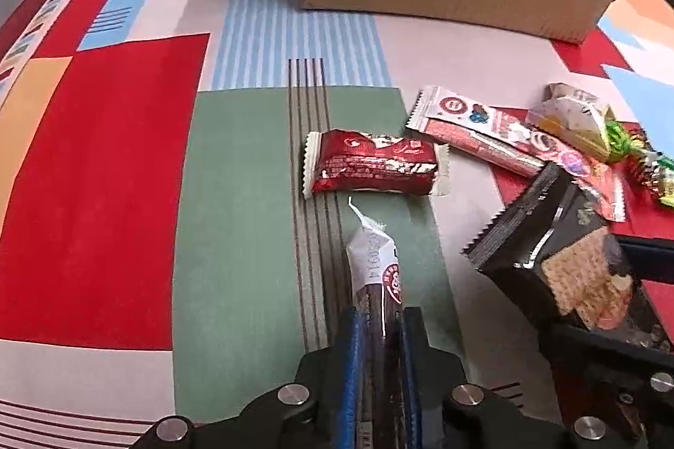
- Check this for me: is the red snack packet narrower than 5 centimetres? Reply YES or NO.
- YES
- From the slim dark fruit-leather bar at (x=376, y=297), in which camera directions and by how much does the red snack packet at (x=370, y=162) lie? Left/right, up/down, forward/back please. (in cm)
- Left 0.3 centimetres, then up 4.6 centimetres, then forward 4.3 centimetres
